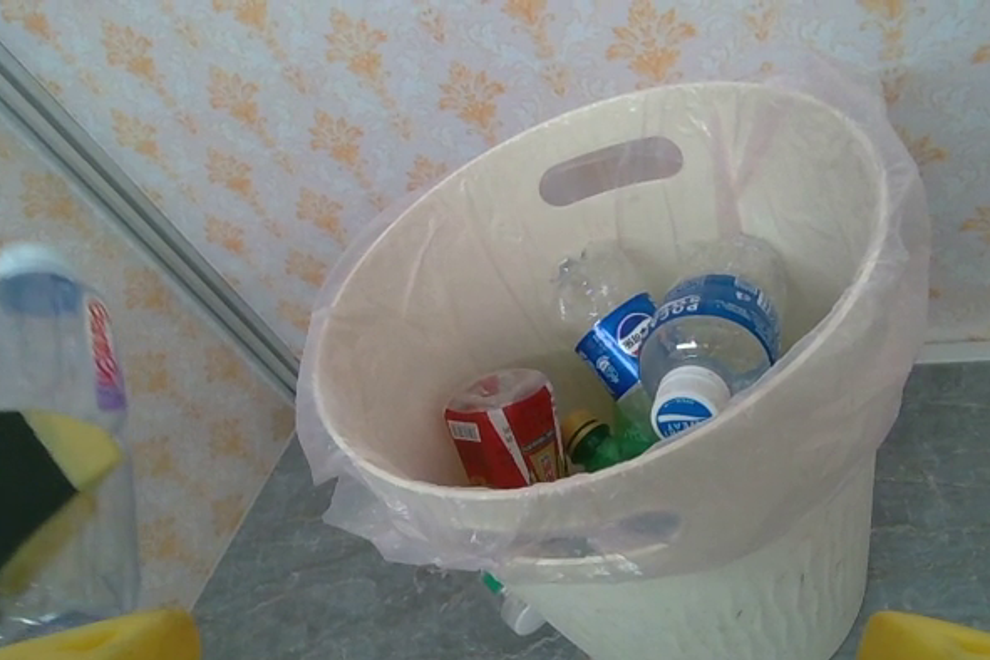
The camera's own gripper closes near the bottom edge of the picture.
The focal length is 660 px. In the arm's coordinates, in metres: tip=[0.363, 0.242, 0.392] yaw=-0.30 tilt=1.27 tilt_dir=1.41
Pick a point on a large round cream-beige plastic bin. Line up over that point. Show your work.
Large round cream-beige plastic bin: at (742, 593)
Going straight down, the gripper lands: below the image
Error right in the image ≈ 0.015 m
Error up in the image ≈ 0.102 m
Image right, in the arm's axes = (cos(yaw), sin(yaw)) = (cos(-0.30), sin(-0.30)) = (0.955, -0.296)
Image up, in the arm's axes = (-sin(yaw), cos(yaw)) = (0.296, 0.955)
Move = error right × image right + error up × image up = 0.015 × (0.955, -0.296) + 0.102 × (0.296, 0.955) = (0.045, 0.093) m
Target = tip + move = (0.363, 0.242) + (0.045, 0.093) = (0.408, 0.335) m
Length of the move = √(0.045² + 0.093²) = 0.103 m
Already lined up (within 0.02 m)? 0.103 ≥ 0.02, so no
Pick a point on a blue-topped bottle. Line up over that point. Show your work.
Blue-topped bottle: at (712, 342)
Going straight down, the gripper lands: below the image
Error right in the image ≈ 0.034 m
Error up in the image ≈ 0.181 m
Image right, in the arm's axes = (cos(yaw), sin(yaw)) = (cos(-0.30), sin(-0.30)) = (0.955, -0.296)
Image up, in the arm's axes = (-sin(yaw), cos(yaw)) = (0.296, 0.955)
Move = error right × image right + error up × image up = 0.034 × (0.955, -0.296) + 0.181 × (0.296, 0.955) = (0.086, 0.163) m
Target = tip + move = (0.363, 0.242) + (0.086, 0.163) = (0.449, 0.405) m
Length of the move = √(0.086² + 0.163²) = 0.184 m
Already lined up (within 0.02 m)? 0.184 ≥ 0.02, so no
